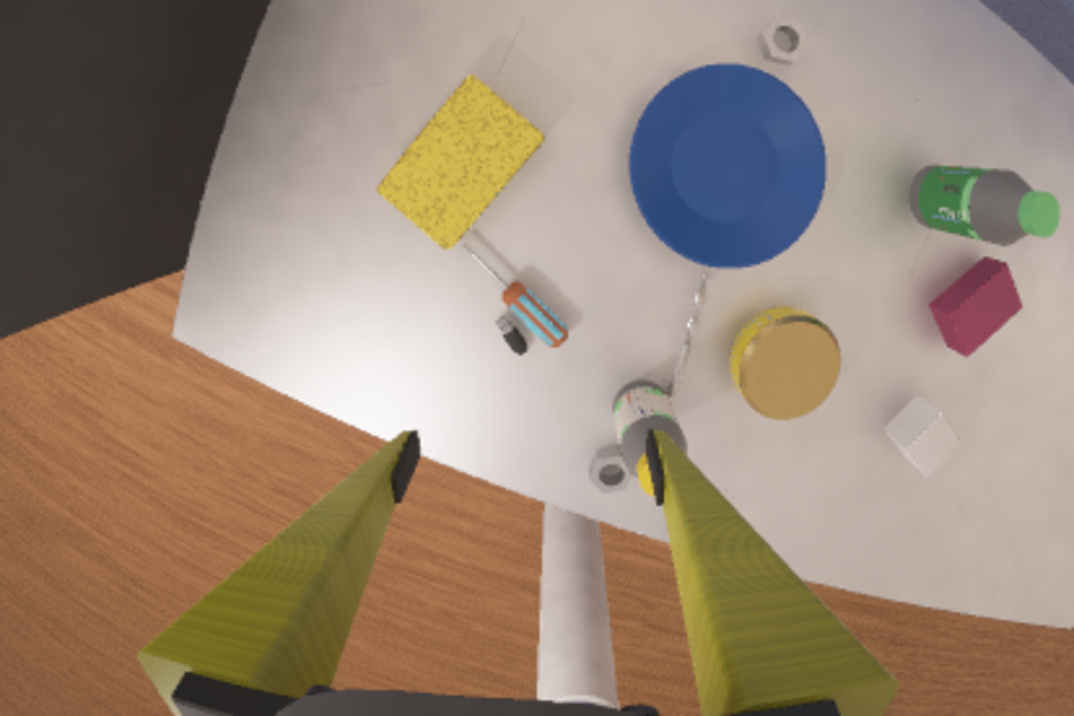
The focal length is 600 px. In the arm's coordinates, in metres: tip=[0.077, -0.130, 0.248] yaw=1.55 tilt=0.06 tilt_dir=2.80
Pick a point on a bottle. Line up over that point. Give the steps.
Bottle: pixel (639, 416)
Spot straight below the gripper: (550, 254)
Error right in the image ≈ 0.059 m
Error up in the image ≈ -0.102 m
Image right, in the arm's axes = (cos(yaw), sin(yaw)) = (cos(1.55), sin(1.55)) = (0.021, 1.000)
Image up, in the arm's axes = (-sin(yaw), cos(yaw)) = (-1.000, 0.021)
Move = error right · image right + error up · image up = 0.059 · (0.021, 1.000) + (-0.102) · (-1.000, 0.021) = (0.103, 0.057) m
New position = tip + move = (0.077, -0.130) + (0.103, 0.057) = (0.180, -0.073) m
Length of the move = √(0.103² + 0.057²) = 0.118 m
Already lined up (within 0.02 m)? 0.118 ≥ 0.02, so no
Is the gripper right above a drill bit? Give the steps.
Drill bit: pixel (686, 346)
Spot straight below the gripper: (550, 254)
Error right in the image ≈ 0.101 m
Error up in the image ≈ -0.070 m
Image right, in the arm's axes = (cos(yaw), sin(yaw)) = (cos(1.55), sin(1.55)) = (0.021, 1.000)
Image up, in the arm's axes = (-sin(yaw), cos(yaw)) = (-1.000, 0.021)
Move = error right · image right + error up · image up = 0.101 · (0.021, 1.000) + (-0.070) · (-1.000, 0.021) = (0.072, 0.100) m
New position = tip + move = (0.077, -0.130) + (0.072, 0.100) = (0.149, -0.030) m
Length of the move = √(0.072² + 0.100²) = 0.123 m
Lined up (within 0.02 m)? 0.123 ≥ 0.02, so no
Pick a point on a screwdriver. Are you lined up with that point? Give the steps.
Screwdriver: pixel (530, 310)
Spot straight below the gripper: (550, 254)
Error right in the image ≈ -0.015 m
Error up in the image ≈ -0.036 m
Image right, in the arm's axes = (cos(yaw), sin(yaw)) = (cos(1.55), sin(1.55)) = (0.021, 1.000)
Image up, in the arm's axes = (-sin(yaw), cos(yaw)) = (-1.000, 0.021)
Move = error right · image right + error up · image up = -0.015 · (0.021, 1.000) + (-0.036) · (-1.000, 0.021) = (0.036, -0.016) m
New position = tip + move = (0.077, -0.130) + (0.036, -0.016) = (0.113, -0.146) m
Length of the move = √(0.036² + (-0.016)²) = 0.039 m
Lined up (within 0.02 m)? 0.039 ≥ 0.02, so no
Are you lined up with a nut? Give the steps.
Nut: pixel (608, 481)
Spot straight below the gripper: (550, 254)
Error right in the image ≈ 0.044 m
Error up in the image ≈ -0.184 m
Image right, in the arm's axes = (cos(yaw), sin(yaw)) = (cos(1.55), sin(1.55)) = (0.021, 1.000)
Image up, in the arm's axes = (-sin(yaw), cos(yaw)) = (-1.000, 0.021)
Move = error right · image right + error up · image up = 0.044 · (0.021, 1.000) + (-0.184) · (-1.000, 0.021) = (0.185, 0.040) m
New position = tip + move = (0.077, -0.130) + (0.185, 0.040) = (0.262, -0.090) m
Length of the move = √(0.185² + 0.040²) = 0.189 m
Lined up (within 0.02 m)? 0.189 ≥ 0.02, so no
